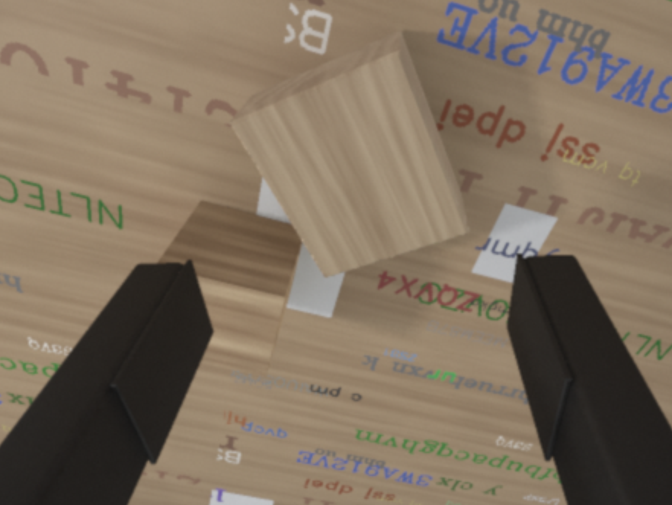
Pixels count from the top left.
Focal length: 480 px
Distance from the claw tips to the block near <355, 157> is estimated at 0.062 m.
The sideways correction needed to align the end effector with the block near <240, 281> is 0.046 m to the left.
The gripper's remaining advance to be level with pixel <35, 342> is 0.099 m.
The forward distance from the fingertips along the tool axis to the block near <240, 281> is 0.050 m.
